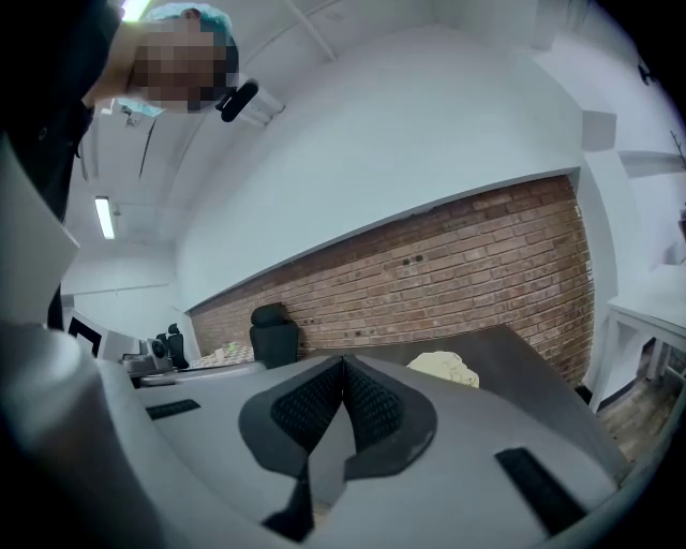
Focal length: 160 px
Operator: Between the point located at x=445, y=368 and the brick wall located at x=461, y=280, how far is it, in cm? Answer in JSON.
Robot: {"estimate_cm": 46.3}
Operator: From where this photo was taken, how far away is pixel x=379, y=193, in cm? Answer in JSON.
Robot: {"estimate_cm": 72.4}
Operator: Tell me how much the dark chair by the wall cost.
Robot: Can't tell its price from a photo
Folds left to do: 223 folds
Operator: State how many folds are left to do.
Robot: 223 folds
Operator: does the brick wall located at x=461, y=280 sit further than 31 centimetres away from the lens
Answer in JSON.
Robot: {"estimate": true}
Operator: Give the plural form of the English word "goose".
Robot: Geese
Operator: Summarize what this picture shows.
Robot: A wide-angle view over a gripper with two dark fingers shows a pale item on a dark table, a brick and white wall, dark chairs, and a person in a teal hair cover leaning in from the upper left.
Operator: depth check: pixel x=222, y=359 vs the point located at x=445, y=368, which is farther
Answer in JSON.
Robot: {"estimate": "pixel x=222, y=359"}
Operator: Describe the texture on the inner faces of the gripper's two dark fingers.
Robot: A raised, grid-like texture
